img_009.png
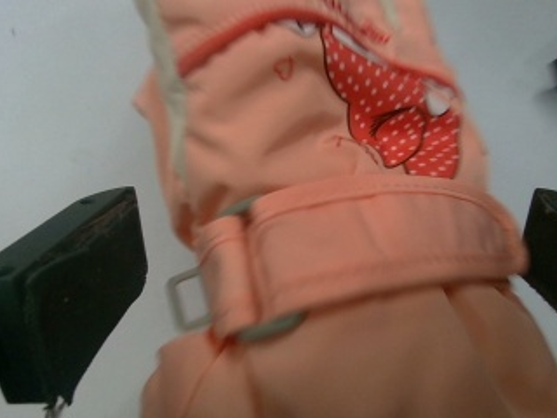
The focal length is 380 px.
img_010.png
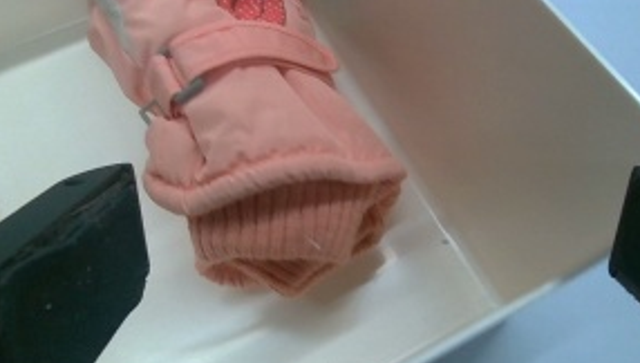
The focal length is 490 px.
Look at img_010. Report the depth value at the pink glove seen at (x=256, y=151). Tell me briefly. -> Roughly 154 mm.
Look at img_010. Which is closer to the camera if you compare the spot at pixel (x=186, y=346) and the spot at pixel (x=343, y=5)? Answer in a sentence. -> The spot at pixel (x=186, y=346) is closest.
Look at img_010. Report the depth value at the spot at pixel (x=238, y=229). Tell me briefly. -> Roughly 159 mm.
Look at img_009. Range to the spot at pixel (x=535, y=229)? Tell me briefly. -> Roughly 77 mm from the viewpoint.
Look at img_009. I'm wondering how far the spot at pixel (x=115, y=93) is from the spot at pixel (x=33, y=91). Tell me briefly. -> About 39 mm, straight-line.
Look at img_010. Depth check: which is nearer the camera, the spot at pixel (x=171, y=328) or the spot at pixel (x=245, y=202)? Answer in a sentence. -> The spot at pixel (x=245, y=202) is nearer.
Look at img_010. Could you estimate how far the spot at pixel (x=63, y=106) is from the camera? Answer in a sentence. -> That's 286 mm.
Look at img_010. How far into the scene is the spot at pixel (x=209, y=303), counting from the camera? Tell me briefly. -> Around 232 mm.
